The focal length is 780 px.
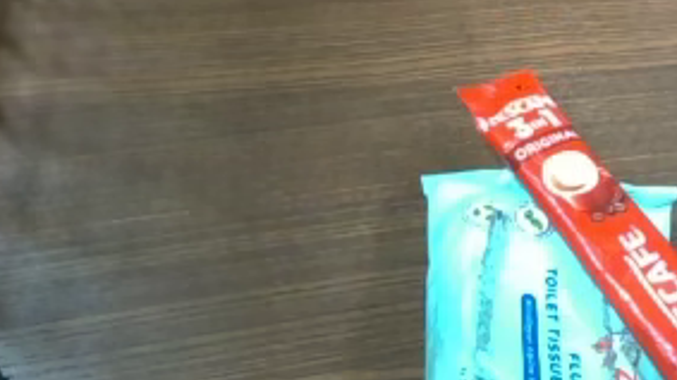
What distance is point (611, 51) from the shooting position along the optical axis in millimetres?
315

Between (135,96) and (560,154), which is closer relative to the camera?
(560,154)

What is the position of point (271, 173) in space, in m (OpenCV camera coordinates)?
(-0.024, -0.007, 0.289)

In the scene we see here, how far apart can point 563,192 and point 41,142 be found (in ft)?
0.632

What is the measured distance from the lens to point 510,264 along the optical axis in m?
0.230

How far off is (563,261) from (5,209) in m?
0.192

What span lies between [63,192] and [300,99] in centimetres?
9.2

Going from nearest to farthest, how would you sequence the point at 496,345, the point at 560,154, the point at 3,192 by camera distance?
the point at 496,345, the point at 560,154, the point at 3,192

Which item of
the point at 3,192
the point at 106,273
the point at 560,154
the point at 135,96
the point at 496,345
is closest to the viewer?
the point at 496,345

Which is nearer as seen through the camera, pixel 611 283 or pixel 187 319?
pixel 611 283

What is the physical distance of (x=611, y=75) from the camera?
308 millimetres

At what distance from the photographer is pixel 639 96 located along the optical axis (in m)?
0.301

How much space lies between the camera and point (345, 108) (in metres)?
0.305

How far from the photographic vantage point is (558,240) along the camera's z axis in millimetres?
232

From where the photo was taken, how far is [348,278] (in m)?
0.263

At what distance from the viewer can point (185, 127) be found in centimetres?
30.3

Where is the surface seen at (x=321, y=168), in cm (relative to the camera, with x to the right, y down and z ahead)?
(-0.5, -0.8, 28.9)

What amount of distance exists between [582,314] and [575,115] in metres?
0.105

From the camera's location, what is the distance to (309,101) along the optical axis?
1.009 feet

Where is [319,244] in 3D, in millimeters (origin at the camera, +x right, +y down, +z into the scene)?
(-6, 18, 271)

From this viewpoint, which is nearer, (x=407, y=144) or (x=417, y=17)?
(x=407, y=144)

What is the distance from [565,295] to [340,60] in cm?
14.4

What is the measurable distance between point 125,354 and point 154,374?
1.2 centimetres
